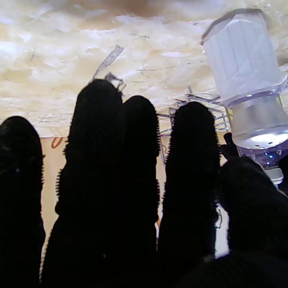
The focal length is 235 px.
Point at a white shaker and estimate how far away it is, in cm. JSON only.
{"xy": [248, 79], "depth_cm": 15.2}
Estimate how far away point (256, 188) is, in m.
0.082
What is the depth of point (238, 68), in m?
0.156
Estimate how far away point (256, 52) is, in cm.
15.3
